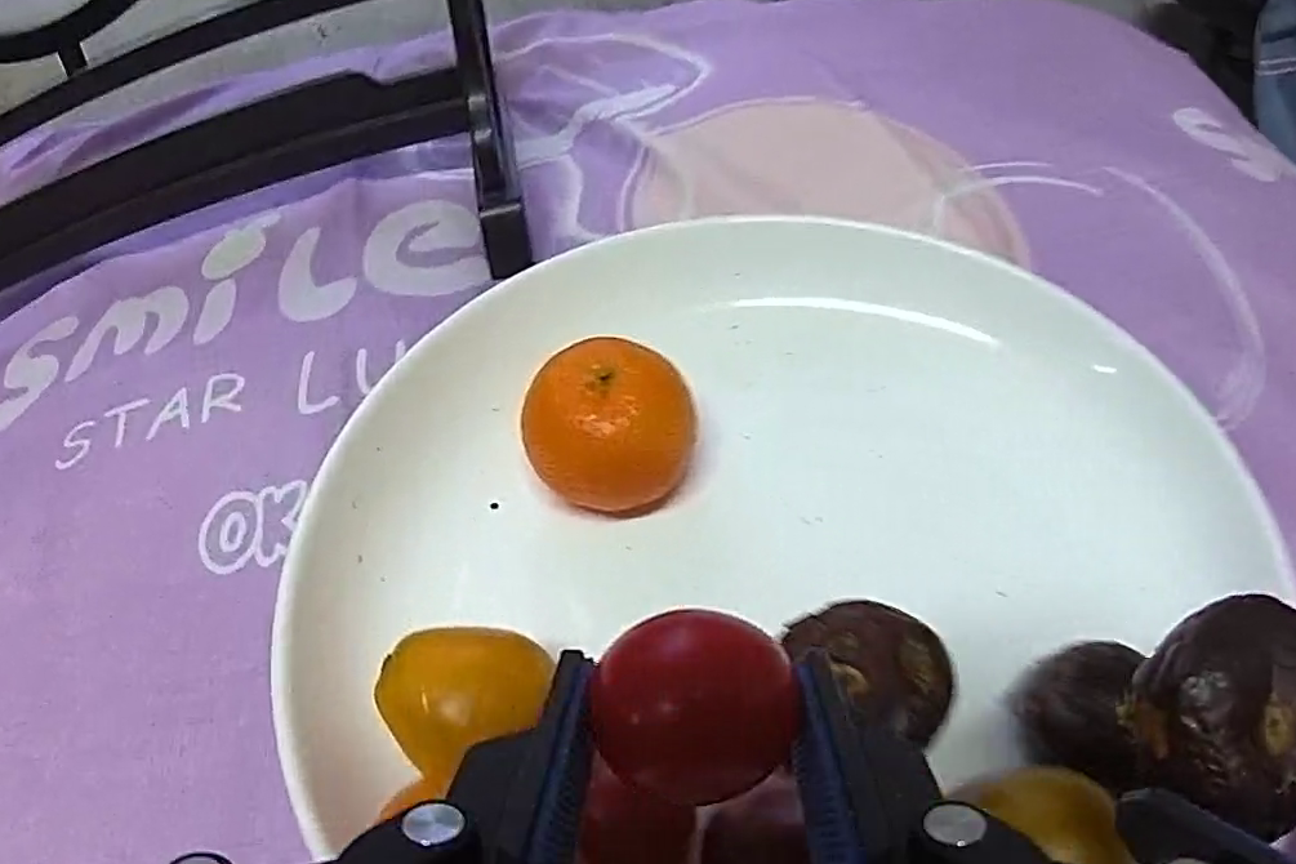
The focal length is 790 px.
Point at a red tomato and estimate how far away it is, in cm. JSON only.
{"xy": [690, 700], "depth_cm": 10.3}
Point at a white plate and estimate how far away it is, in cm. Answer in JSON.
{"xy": [927, 432], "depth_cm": 23.1}
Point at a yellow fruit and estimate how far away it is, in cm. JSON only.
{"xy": [454, 689], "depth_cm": 14.8}
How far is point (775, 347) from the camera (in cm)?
24.6
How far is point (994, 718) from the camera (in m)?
0.18
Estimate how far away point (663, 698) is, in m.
0.10
